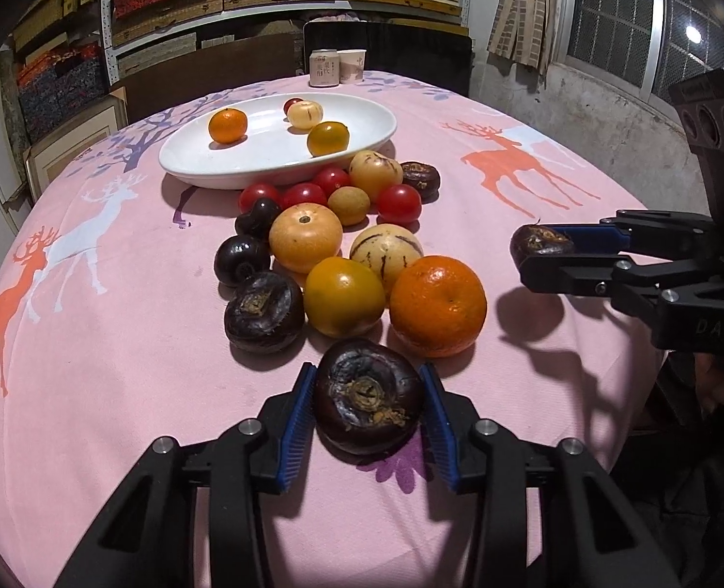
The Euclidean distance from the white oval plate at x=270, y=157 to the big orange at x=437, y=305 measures 9 in.
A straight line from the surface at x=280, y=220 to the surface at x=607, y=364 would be 8 in long.
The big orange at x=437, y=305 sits 5 in from the camera.
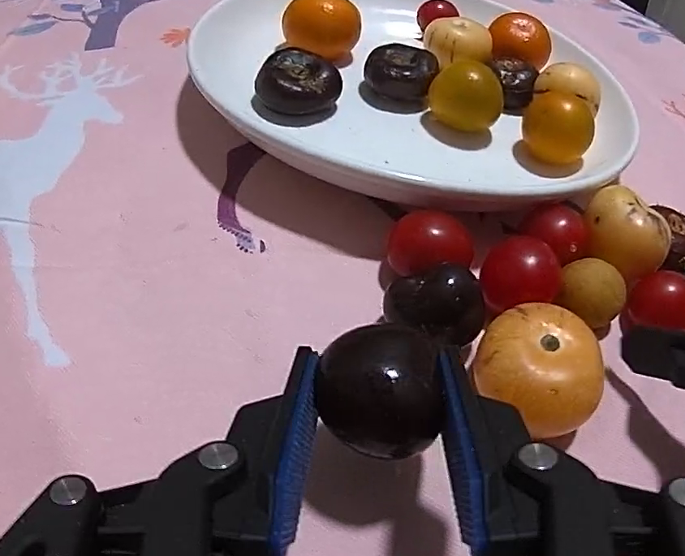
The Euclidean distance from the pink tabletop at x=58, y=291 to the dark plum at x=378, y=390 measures 5 in.
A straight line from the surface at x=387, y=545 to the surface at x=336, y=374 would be 2 in long.
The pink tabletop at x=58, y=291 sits 6 in from the camera.
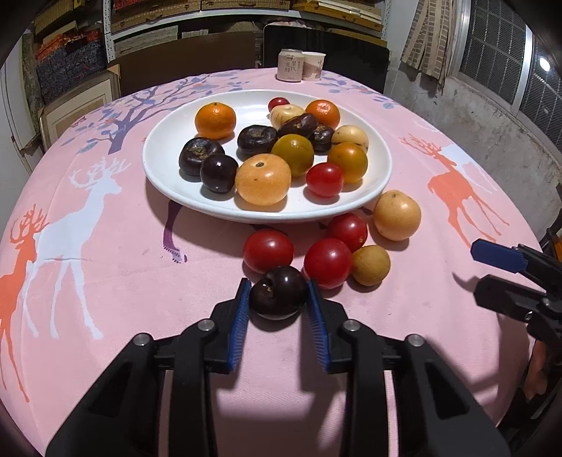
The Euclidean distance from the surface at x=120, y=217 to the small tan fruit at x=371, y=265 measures 8 in.
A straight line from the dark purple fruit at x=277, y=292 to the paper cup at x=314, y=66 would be 23 in long.
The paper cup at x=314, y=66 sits 17 in from the camera.
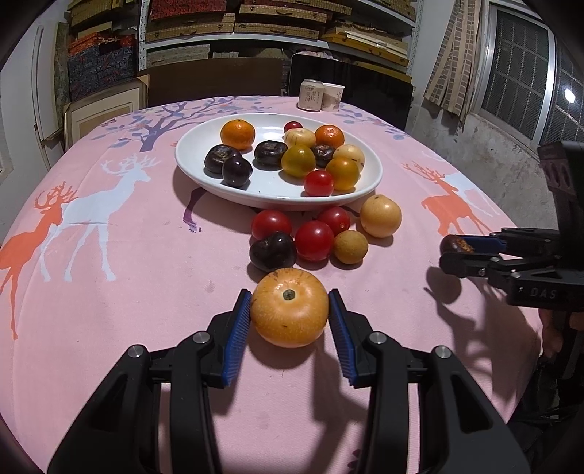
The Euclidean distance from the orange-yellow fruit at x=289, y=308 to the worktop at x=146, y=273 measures 5 in.
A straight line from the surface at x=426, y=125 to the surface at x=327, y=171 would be 69 in long.
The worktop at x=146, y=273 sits 6 in from the camera.
